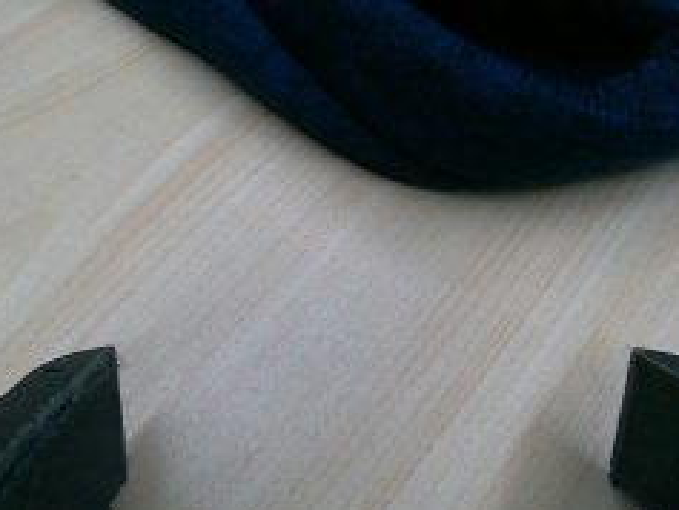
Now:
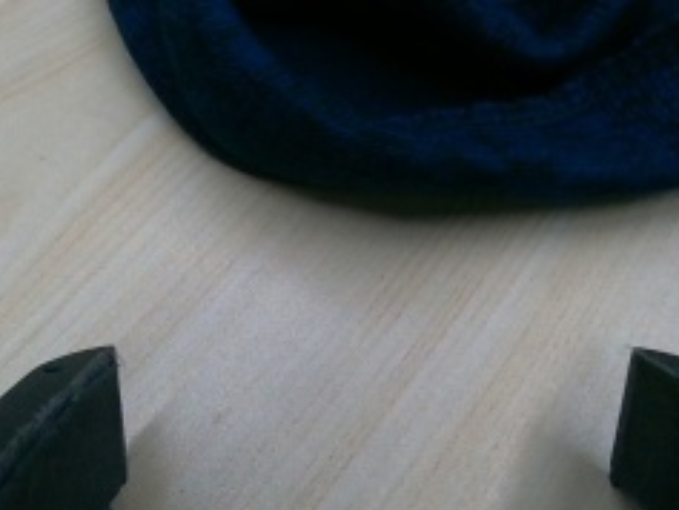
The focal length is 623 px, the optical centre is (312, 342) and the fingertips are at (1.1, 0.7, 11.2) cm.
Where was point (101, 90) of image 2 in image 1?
[136, 106]
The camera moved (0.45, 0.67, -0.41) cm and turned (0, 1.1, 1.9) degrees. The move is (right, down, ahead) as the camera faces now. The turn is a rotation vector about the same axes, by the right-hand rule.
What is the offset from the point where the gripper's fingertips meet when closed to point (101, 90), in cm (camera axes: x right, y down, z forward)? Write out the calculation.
Same point in image 1: (136, 106)
Lens distortion: small
Without the rotation = (136, 106) rotated by (0, -1.1, -1.9) degrees = (115, 111)
Parallax in y = 111 − 90 = 21 px
Pixels from centre = 111 − 342 = -231 px
Depth = (focal length × move down − pixels from centre × move ahead) ÷ parallax = (623 × 0.67 − (-231) × (-0.41)) ÷ 21 = (417.41 − 94.71) ÷ 21 = 322.7 ÷ 21 = 15.4 cm
Right of the camera = (x − centre x) × depth ÷ focal length = (101 − 312) × 15.4 ÷ 623 = -5.2 cm
Down from the camera = (y − centre y) × depth ÷ focal length = (90 − 342) × 15.4 ÷ 623 = -6.2 cm
From the fingertips = (right, down, depth) − fingertips = (-5.2, -6.2, 15.4) − (1.1, 0.7, 11.2) = (-6.3, -6.9, 4.2) cm
Would closing now pinch that exact spot? no
